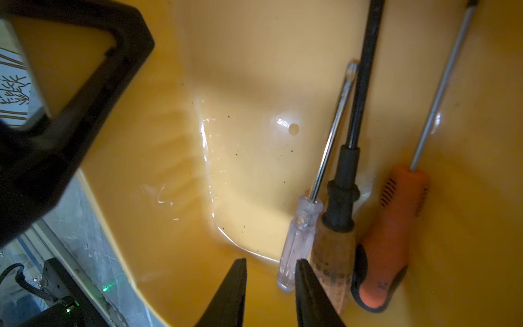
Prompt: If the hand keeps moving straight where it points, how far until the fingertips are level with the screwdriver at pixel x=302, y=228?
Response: 27 mm from the fingertips.

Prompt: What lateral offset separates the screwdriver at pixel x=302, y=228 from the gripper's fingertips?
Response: 24 mm to the right, approximately.

